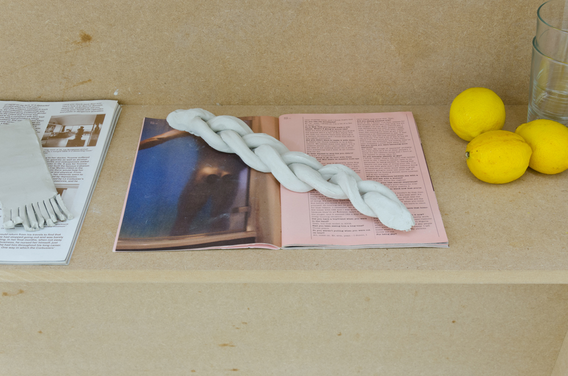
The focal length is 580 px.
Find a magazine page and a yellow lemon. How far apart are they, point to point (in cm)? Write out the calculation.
Magazine page: at (197, 195), depth ~ 77.1 cm
Yellow lemon: at (498, 156), depth ~ 73.5 cm
Offset across the image ~ 39.1 cm
Depth offset = 77.1 - 73.5 = 3.6 cm
Total distance = sqrt(offset across the image**2 + depth offset**2) = sqrt(39.1**2 + 3.6**2) = 39.3 cm
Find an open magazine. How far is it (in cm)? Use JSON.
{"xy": [257, 200], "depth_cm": 75.8}
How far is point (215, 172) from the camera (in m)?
0.799
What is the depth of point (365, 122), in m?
0.878
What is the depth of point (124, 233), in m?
0.727
